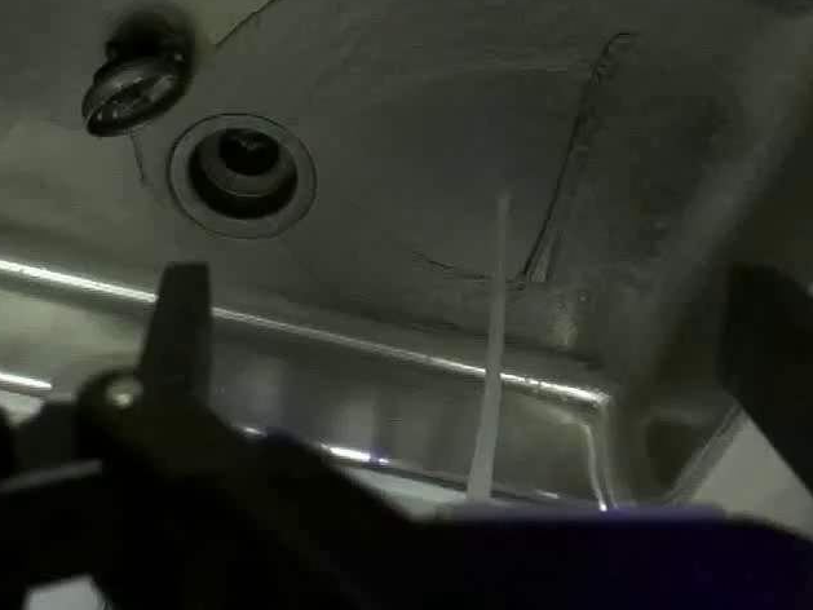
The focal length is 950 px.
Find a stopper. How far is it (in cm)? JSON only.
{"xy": [136, 94], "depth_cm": 66.7}
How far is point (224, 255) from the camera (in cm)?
78.3
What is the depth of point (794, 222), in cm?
61.4
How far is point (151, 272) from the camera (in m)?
0.784
